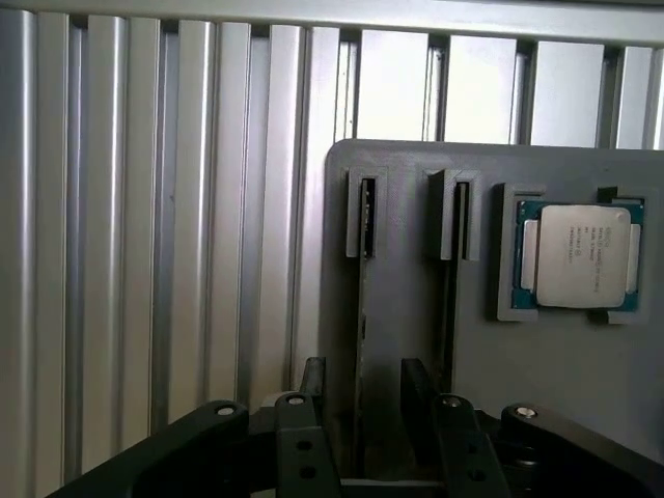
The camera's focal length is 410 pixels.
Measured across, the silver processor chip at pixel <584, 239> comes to 0.04 meters.
